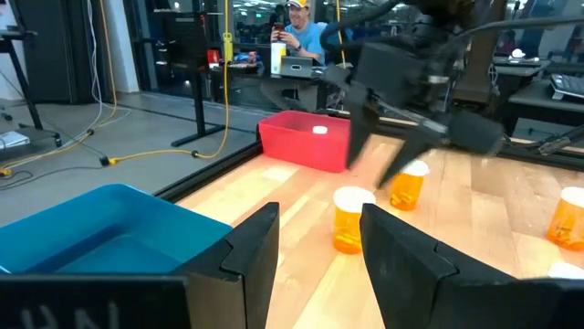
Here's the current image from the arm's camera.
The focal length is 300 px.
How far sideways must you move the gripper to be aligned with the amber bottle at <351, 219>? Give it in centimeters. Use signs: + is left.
-5.0
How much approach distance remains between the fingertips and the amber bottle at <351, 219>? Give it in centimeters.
18.1
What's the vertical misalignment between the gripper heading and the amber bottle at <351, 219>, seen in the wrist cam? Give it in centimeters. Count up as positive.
-10.5
